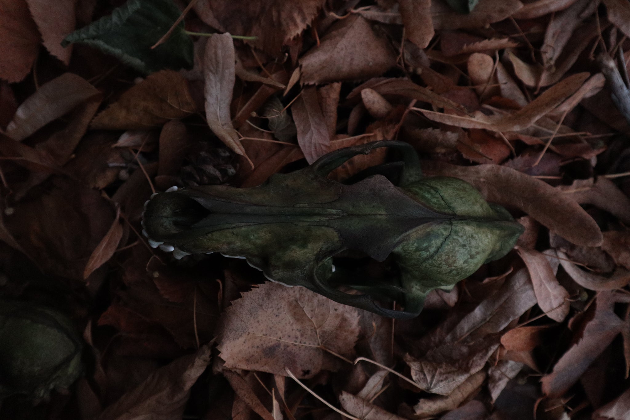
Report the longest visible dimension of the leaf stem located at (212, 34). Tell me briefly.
30 mm, roughly.
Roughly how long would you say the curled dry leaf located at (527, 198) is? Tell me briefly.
Around 80 mm long.
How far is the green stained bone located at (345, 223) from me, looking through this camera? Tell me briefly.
Roughly 213 mm from the viewpoint.
